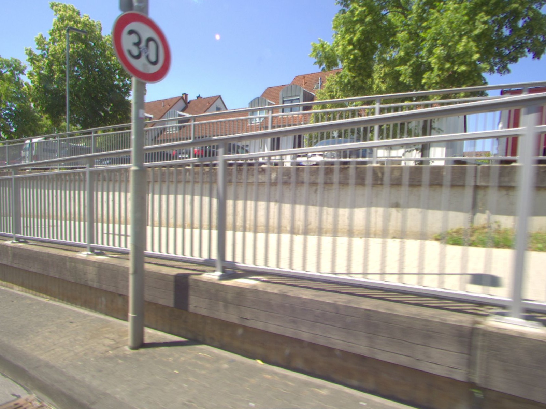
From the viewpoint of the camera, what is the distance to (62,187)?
17.0 ft

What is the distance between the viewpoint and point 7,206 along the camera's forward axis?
6.32 m

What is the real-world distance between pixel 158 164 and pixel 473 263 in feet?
12.8

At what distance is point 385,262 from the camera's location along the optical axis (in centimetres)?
400

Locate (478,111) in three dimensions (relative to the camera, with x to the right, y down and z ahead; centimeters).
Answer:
(126, -55, 200)

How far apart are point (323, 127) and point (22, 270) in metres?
5.81

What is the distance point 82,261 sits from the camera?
4.49m

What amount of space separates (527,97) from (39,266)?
6.12 meters

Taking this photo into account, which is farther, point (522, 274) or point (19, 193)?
point (19, 193)

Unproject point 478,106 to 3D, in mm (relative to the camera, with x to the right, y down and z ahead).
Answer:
(1246, -569, 1980)

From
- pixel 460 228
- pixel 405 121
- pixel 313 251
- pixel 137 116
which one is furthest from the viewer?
pixel 460 228

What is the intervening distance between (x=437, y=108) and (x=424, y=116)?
0.29 feet

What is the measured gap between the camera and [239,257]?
175 inches

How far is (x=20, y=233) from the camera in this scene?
5.93 metres

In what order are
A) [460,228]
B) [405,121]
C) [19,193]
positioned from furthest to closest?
[19,193]
[460,228]
[405,121]

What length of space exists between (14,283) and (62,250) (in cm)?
190

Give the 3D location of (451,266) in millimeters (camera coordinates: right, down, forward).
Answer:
(2160, 718, 3932)

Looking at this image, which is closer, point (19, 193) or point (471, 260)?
point (471, 260)

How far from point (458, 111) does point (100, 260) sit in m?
4.15

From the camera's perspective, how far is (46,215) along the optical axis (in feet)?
18.0

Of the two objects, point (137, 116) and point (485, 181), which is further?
point (485, 181)

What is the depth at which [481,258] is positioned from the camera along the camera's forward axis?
4318 mm

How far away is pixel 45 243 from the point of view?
586cm
